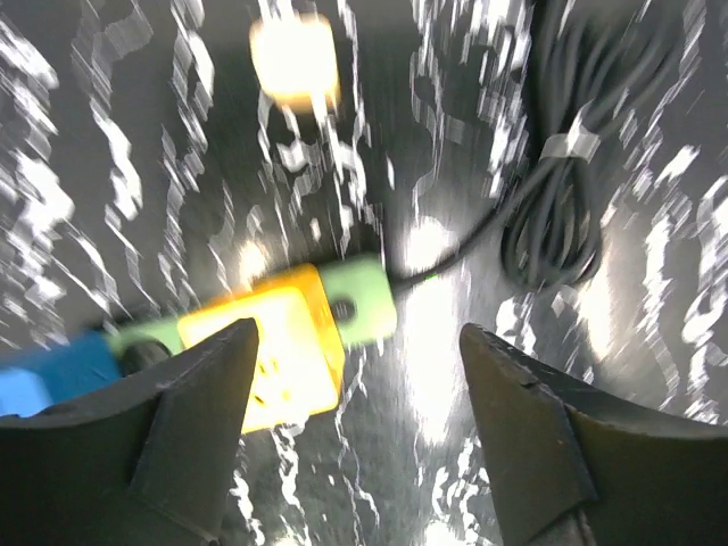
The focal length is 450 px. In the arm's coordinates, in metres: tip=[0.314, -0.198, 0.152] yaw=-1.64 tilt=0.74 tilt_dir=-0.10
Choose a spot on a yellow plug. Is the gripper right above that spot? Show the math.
Yellow plug: pixel (291, 48)
Going straight down, the gripper lands at: (357, 286)
Offset right in the picture ≈ -0.035 m
Offset up in the picture ≈ 0.125 m
Picture right, in the arm's axes = (cos(yaw), sin(yaw)) = (cos(-1.64), sin(-1.64)) = (-0.069, -0.998)
Picture up, in the arm's axes = (-sin(yaw), cos(yaw)) = (0.998, -0.069)
Move = offset right · picture right + offset up · picture up = -0.035 · (-0.069, -0.998) + 0.125 · (0.998, -0.069) = (0.127, 0.026) m
New position = tip + move = (0.314, -0.198) + (0.127, 0.026) = (0.441, -0.172) m
Distance to move = √(0.127² + 0.026²) = 0.130 m
Lined up (within 0.02 m)? 0.130 ≥ 0.02, so no
